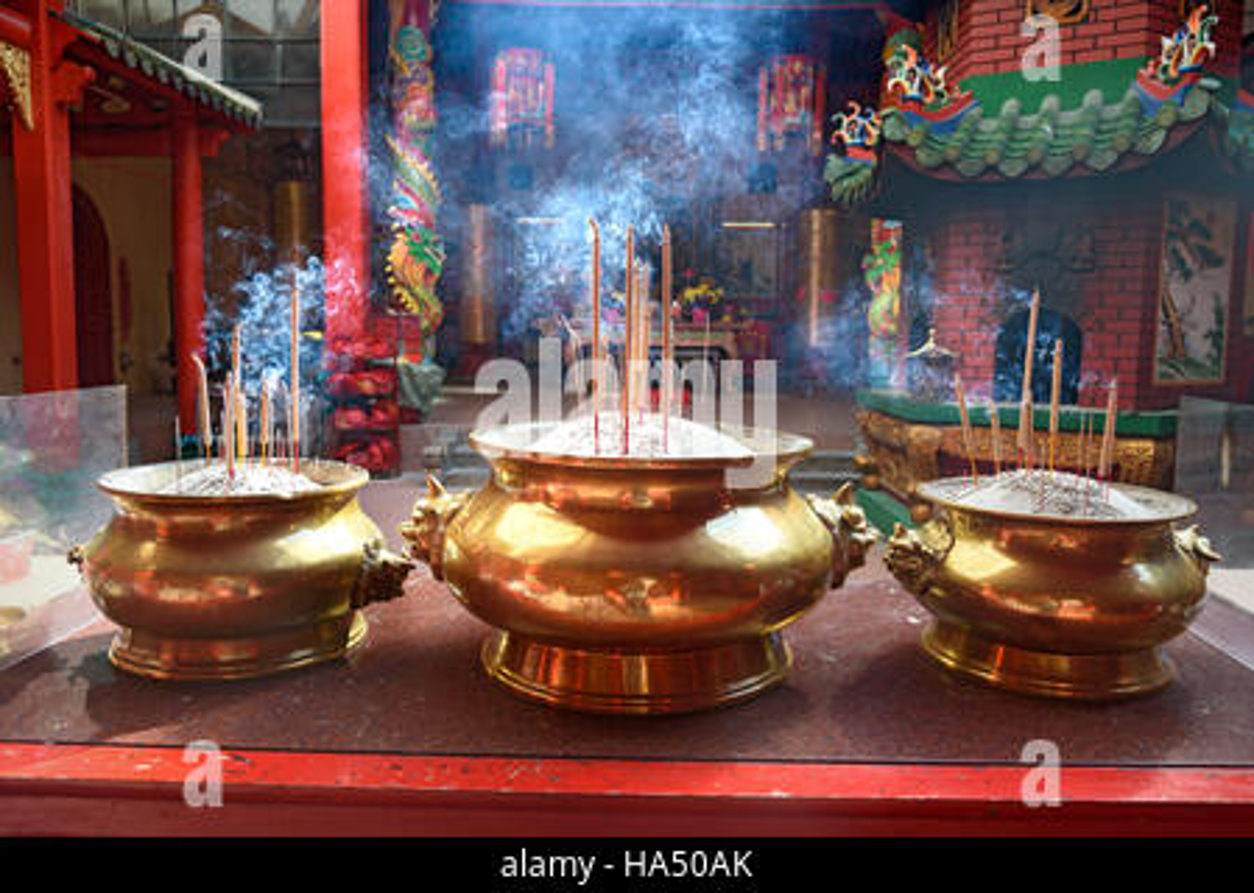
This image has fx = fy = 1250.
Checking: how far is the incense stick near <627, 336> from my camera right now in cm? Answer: 144
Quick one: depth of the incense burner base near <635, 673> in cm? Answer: 137
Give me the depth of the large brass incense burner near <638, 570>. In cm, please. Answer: 131
